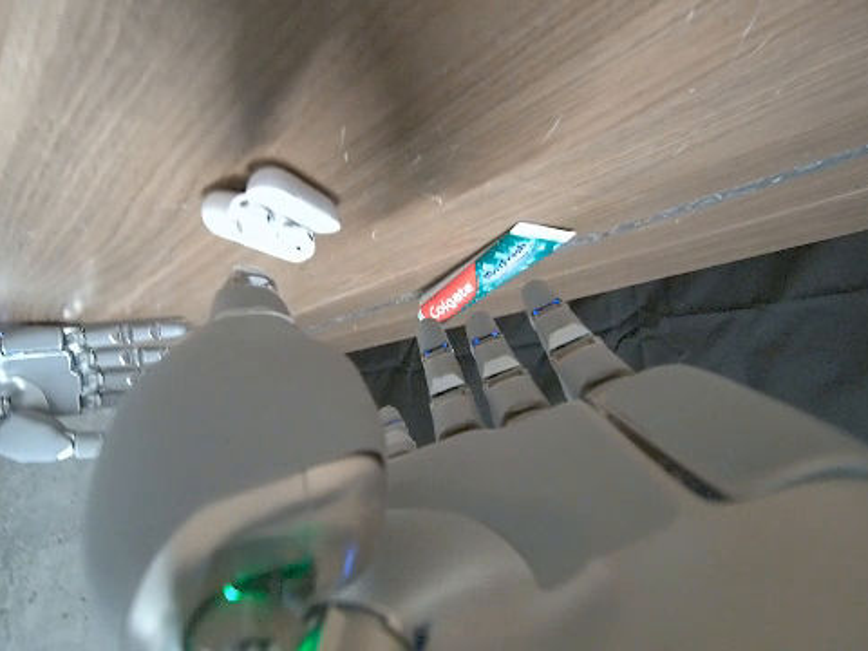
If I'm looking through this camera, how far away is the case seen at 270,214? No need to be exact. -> approx. 20 cm
